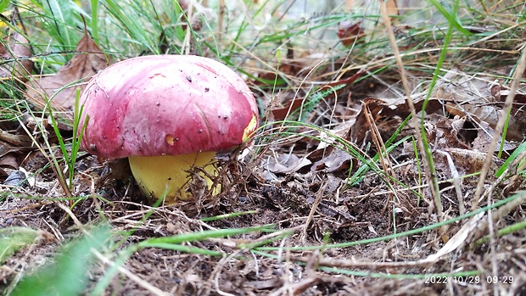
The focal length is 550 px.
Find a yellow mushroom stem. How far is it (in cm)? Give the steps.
Position in the image: (174, 175)
Endpoints: (133, 175), (216, 175)
Size in pixels = 216 - 133 = 83 px
Real size ~ 4.5 cm
Depth = focal length * real size / size in pixels = 550 * 4.5 / 83 = 29.8 cm
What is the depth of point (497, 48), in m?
0.45
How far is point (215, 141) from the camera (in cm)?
27.2
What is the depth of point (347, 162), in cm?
35.3
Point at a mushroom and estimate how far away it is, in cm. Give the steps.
Position in the image: (166, 120)
Endpoints: (80, 121), (256, 116)
Size in pixels = sqrt((256 - 80)**2 + (121 - 116)**2) = 176 px
Real size ~ 8.7 cm
Depth = focal length * real size / size in pixels = 550 * 8.7 / 176 = 27.2 cm
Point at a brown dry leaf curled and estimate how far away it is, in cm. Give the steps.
Position in the image: (68, 76)
Endpoints: (36, 105), (99, 49)
Size in pixels = sqrt((99 - 36)**2 + (105 - 49)**2) = 84 px
Real size ~ 6.3 cm
Depth = focal length * real size / size in pixels = 550 * 6.3 / 84 = 41.2 cm
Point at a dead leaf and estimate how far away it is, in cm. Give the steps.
Position in the image: (301, 101)
Endpoints: (274, 115), (372, 69)
Size in pixels = sqrt((372 - 274)**2 + (115 - 69)**2) = 108 px
Real size ~ 8.2 cm
Depth = focal length * real size / size in pixels = 550 * 8.2 / 108 = 41.8 cm
